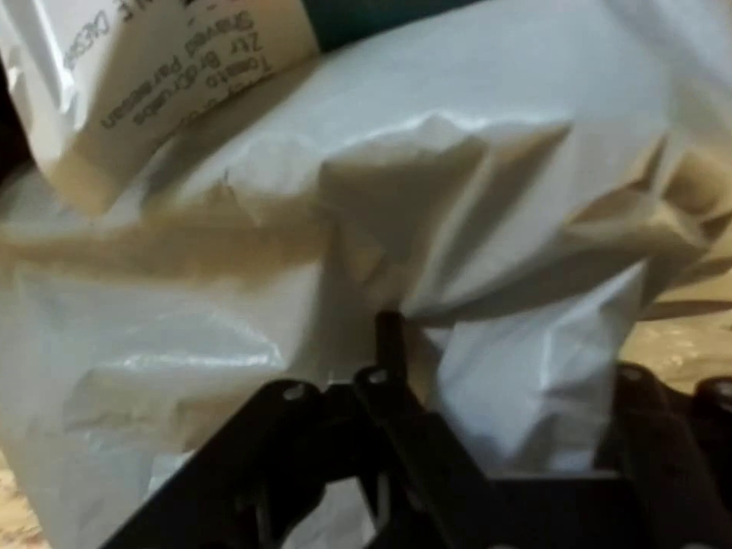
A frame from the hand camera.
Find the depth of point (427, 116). 116mm
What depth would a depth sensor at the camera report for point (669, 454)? 91mm
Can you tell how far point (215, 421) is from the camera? 153mm
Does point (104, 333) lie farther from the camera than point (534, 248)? yes
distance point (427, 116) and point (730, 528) 87mm
